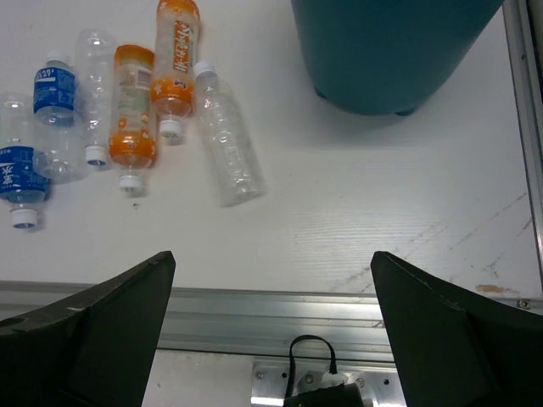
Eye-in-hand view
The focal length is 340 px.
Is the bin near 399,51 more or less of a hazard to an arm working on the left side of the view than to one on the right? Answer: less
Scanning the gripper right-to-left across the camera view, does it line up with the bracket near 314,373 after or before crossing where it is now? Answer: before
